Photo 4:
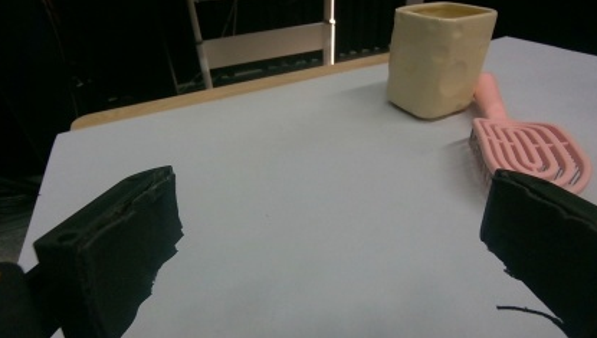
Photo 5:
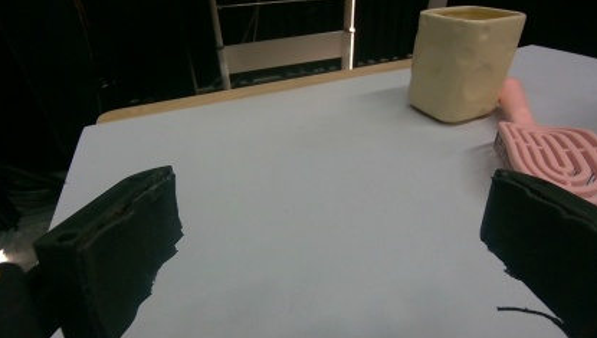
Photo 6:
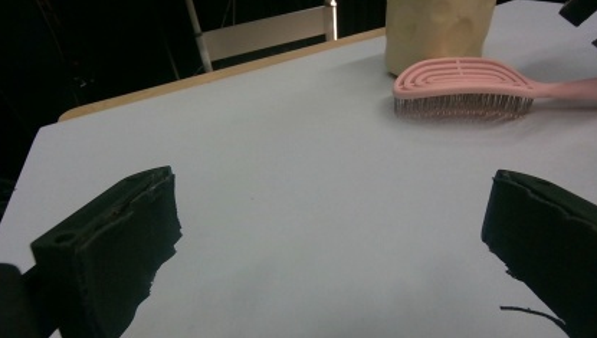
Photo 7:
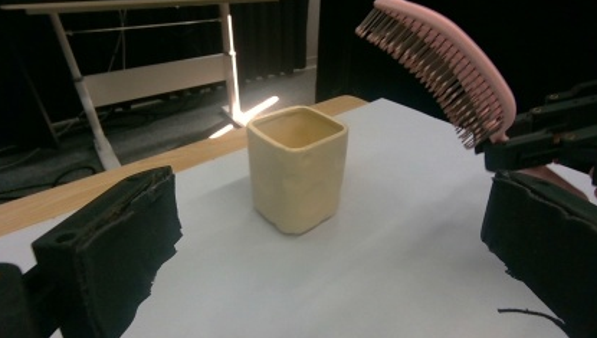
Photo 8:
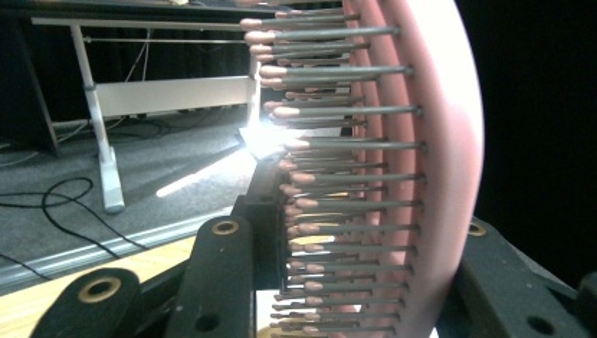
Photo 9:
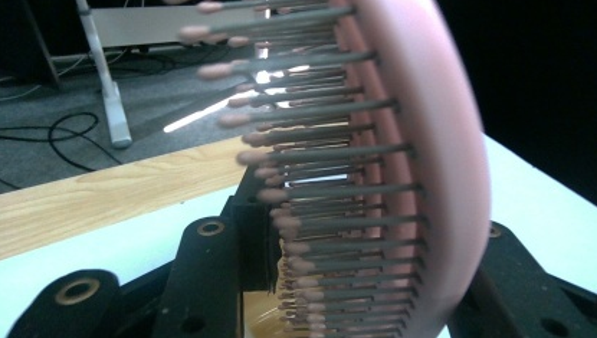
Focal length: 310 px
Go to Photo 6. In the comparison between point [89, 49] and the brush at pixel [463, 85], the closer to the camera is the brush at pixel [463, 85].
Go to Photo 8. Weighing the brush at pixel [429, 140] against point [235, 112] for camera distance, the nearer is the brush at pixel [429, 140].
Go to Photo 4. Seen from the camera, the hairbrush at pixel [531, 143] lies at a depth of 11 in.
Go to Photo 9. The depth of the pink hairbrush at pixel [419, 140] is 2 in.
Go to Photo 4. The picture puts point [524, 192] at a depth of 3 in.
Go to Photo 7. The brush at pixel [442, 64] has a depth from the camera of 7 in.
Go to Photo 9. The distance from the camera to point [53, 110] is 53 in.
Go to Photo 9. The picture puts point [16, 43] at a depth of 45 in.
